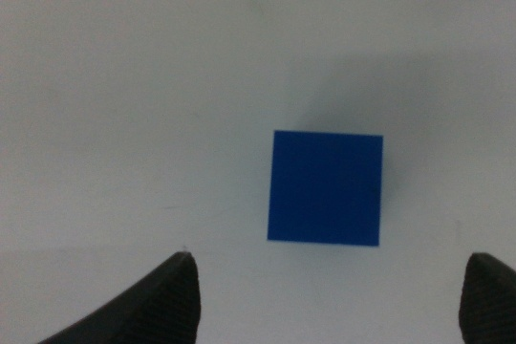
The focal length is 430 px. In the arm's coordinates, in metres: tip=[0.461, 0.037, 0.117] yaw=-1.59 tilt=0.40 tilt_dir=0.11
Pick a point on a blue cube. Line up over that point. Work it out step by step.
Blue cube: pixel (325, 187)
Going straight down, the gripper lands at: (329, 251)
Offset right in the image ~ -0.003 m
Offset up in the image ~ 0.027 m
Image right, in the arm's axes = (cos(yaw), sin(yaw)) = (cos(-1.59), sin(-1.59)) = (-0.019, -1.000)
Image up, in the arm's axes = (-sin(yaw), cos(yaw)) = (1.000, -0.019)
Move = offset right * image right + offset up * image up = -0.003 * (-0.019, -1.000) + 0.027 * (1.000, -0.019) = (0.027, 0.002) m
New position = tip + move = (0.461, 0.037) + (0.027, 0.002) = (0.488, 0.039) m
Length of the move = sqrt(0.027**2 + 0.002**2) = 0.027 m
Already lined up (within 0.02 m)? 0.027 >= 0.02, so no
